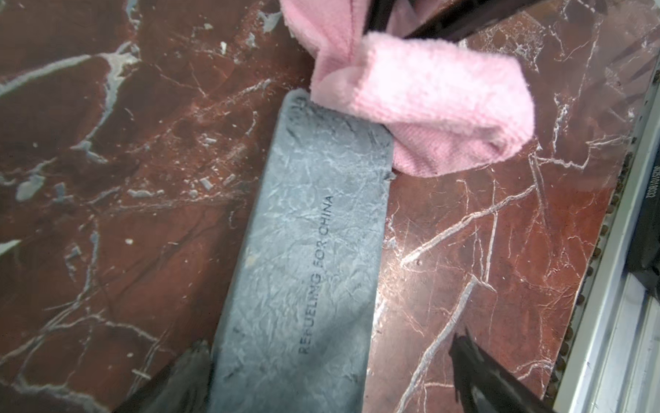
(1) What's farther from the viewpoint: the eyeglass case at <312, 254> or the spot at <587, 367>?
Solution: The spot at <587, 367>
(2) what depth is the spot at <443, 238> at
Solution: 175mm
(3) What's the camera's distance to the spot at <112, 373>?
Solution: 113mm
